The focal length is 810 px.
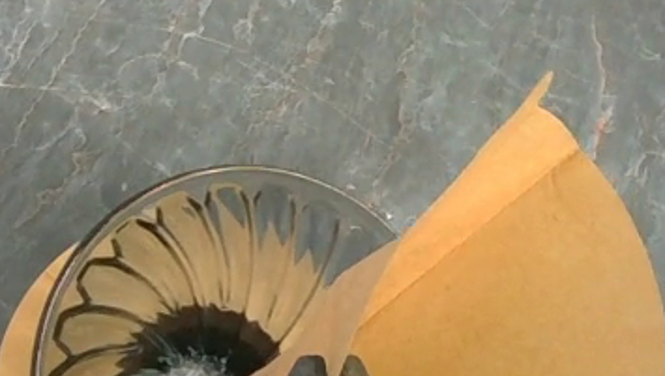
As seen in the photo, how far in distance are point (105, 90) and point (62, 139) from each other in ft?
0.104

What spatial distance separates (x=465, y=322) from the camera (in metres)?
0.166

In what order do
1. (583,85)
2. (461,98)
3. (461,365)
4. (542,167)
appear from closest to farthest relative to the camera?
(461,365)
(542,167)
(461,98)
(583,85)

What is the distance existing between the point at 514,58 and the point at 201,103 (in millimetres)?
191

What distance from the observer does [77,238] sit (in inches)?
13.54

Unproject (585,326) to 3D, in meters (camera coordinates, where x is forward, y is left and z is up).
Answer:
(0.165, -0.053, -0.029)

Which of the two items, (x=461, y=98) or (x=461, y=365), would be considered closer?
(x=461, y=365)

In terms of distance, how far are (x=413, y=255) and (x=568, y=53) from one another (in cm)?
36.4

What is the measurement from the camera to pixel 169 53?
1.288 ft

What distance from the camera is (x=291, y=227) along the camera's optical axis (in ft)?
0.848

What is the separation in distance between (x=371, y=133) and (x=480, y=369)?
26.6cm

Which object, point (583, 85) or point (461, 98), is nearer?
point (461, 98)

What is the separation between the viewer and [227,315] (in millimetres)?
252

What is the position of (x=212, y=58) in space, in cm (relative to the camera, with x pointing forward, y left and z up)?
(40.0, 5.8, 6.1)

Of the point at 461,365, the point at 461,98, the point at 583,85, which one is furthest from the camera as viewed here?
the point at 583,85

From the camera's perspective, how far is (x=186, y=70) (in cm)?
39.3

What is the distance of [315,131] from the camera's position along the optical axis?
1.336 ft

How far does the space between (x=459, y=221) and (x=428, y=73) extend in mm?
284

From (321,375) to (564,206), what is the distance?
3.06 inches

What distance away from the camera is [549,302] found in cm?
16.9

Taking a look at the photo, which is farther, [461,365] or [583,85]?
[583,85]

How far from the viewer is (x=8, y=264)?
32.9 centimetres

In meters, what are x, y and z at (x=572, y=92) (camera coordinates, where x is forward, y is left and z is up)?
(0.483, -0.141, 0.055)
